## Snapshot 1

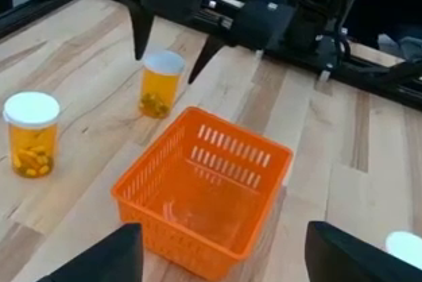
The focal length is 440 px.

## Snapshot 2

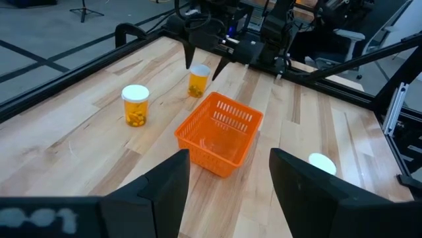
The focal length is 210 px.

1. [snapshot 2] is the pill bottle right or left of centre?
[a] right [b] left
[b] left
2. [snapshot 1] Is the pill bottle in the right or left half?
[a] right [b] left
[b] left
